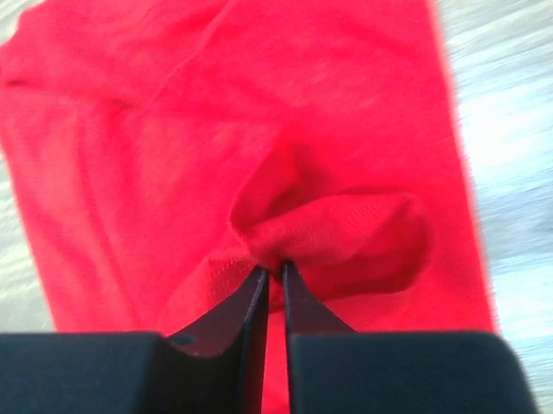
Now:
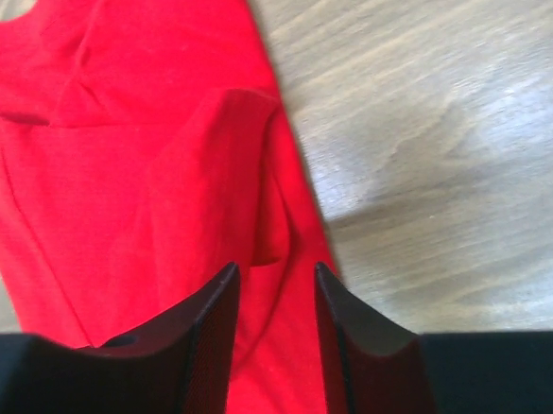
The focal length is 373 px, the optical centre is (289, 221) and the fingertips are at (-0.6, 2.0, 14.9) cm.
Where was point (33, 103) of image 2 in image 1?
[122, 82]
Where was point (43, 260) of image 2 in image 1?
[110, 269]
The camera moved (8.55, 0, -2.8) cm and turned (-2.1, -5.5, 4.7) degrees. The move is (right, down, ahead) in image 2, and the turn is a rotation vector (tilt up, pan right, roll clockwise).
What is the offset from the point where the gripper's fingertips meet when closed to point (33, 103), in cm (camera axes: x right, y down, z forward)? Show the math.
In image 1: (122, 82)
Lens distortion: small
Corrected for the turn = (122, 82) rotated by (2.1, 5.5, -4.7) degrees = (150, 84)
Disparity in x = 150 - 33 = 117 px
Pixels from centre = 150 - 289 = -139 px
Depth = (focal length * move right - pixels from centre * move ahead) / disparity = (373 * 8.55 - (-139) * (-2.8)) / 117 = (3189.15 - 389.2) / 117 = 2799.95 / 117 = 23.9 cm
Right of the camera ~ -16.7 cm
Down from the camera ~ -7.7 cm
Offset = (right, down, depth) - fingertips = (-16.7, -7.7, 23.9) - (-0.6, 2.0, 14.9) = (-16.1, -9.7, 9.0) cm
Is that point where the fingertips would close? no
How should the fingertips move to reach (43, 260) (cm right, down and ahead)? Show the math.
In image 1: (110, 269)
Lens distortion: small
Corrected for the turn = (110, 269) rotated by (2.1, 5.5, -4.7) degrees = (157, 266)
Disparity in x = 157 - 43 = 114 px
Pixels from centre = 157 - 289 = -132 px
Depth = (focal length * move right - pixels from centre * move ahead) / disparity = (373 * 8.55 - (-132) * (-2.8)) / 114 = (3189.15 - 369.6) / 114 = 2819.55 / 114 = 24.7 cm
Right of the camera ~ -16.6 cm
Down from the camera ~ 2.6 cm
Offset = (right, down, depth) - fingertips = (-16.6, 2.6, 24.7) - (-0.6, 2.0, 14.9) = (-16.0, 0.6, 9.8) cm
Is that point where the fingertips would close? no
